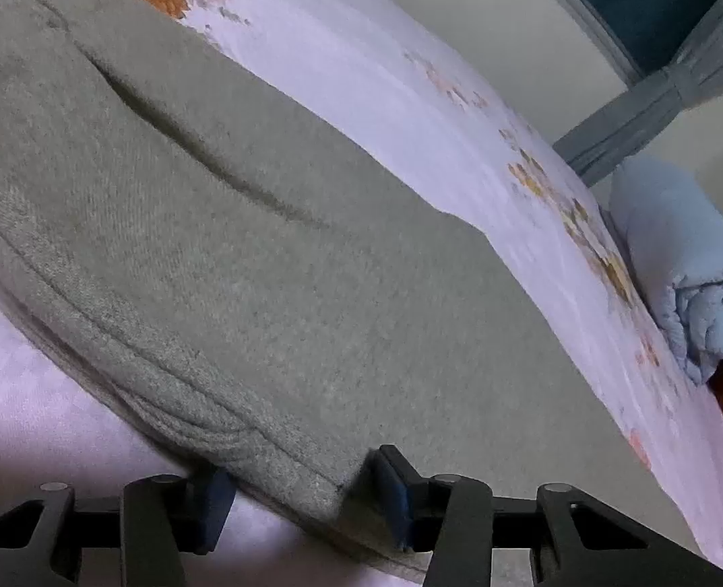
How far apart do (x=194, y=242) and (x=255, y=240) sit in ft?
0.105

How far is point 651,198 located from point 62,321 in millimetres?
1366

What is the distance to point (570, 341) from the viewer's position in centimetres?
46.5

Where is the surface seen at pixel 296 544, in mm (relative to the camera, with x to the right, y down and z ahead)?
(-20, 80, 146)

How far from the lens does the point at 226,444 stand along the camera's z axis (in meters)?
0.133

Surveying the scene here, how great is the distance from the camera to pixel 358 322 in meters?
0.217

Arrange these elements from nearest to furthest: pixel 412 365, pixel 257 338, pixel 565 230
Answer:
pixel 257 338
pixel 412 365
pixel 565 230

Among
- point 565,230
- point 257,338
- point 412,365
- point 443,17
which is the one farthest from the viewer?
point 443,17

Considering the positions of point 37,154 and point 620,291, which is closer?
point 37,154

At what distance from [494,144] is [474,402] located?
0.586 meters

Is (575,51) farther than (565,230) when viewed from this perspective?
Yes

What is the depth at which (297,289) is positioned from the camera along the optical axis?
0.661 ft

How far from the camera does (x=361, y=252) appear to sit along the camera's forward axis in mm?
243

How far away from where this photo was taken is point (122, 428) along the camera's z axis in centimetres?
12.6

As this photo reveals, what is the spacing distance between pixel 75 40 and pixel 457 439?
0.237 meters

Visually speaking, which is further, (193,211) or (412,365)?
(412,365)

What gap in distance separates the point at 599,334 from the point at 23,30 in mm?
609

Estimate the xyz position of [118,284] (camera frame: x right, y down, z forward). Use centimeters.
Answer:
(-6.7, -0.3, 13.0)

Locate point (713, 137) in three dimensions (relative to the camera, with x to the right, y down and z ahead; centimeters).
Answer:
(149.0, -68.2, 167.0)

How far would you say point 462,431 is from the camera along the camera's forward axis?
0.222m

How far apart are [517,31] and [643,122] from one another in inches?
22.55

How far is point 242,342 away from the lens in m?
0.164

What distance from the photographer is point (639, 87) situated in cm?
159.5
